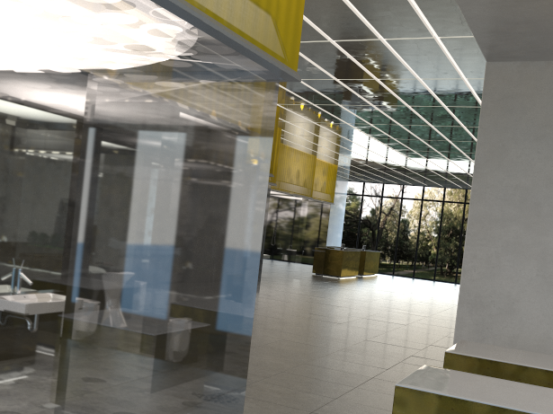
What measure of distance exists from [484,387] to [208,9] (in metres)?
4.58

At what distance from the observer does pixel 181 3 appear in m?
5.17

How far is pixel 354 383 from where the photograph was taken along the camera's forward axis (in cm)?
1349

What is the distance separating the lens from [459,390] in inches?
301

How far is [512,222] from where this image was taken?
43.2ft

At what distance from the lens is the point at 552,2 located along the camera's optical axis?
1008 cm

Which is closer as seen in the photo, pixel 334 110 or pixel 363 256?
pixel 334 110

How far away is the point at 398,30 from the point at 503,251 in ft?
12.9

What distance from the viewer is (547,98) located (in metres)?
13.1

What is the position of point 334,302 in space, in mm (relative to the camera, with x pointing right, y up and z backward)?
(1860, -3337, -28259)

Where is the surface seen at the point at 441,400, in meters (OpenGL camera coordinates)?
(1.38, -1.72, -7.36)

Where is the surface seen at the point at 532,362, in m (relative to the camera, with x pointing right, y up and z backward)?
(2.94, -1.88, -10.36)

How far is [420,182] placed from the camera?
50221 millimetres

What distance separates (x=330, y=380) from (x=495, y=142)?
4572 millimetres

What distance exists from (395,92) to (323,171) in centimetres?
2081

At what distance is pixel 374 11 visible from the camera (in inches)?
500

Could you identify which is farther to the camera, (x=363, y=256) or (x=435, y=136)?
(x=363, y=256)

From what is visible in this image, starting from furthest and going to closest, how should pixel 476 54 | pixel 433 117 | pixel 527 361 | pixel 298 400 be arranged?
pixel 433 117 → pixel 476 54 → pixel 298 400 → pixel 527 361

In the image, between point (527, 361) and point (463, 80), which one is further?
point (463, 80)

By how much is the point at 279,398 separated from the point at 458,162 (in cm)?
2562

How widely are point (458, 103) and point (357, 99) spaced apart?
2.32 meters

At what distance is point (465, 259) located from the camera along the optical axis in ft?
43.7

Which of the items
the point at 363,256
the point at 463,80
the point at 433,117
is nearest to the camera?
the point at 463,80
